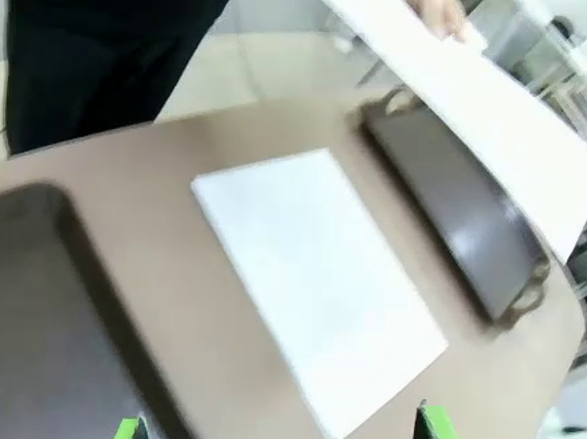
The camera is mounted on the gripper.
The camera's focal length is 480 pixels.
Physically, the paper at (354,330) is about 30.1 centimeters in length.
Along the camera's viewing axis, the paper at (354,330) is 50.6 centimeters out.
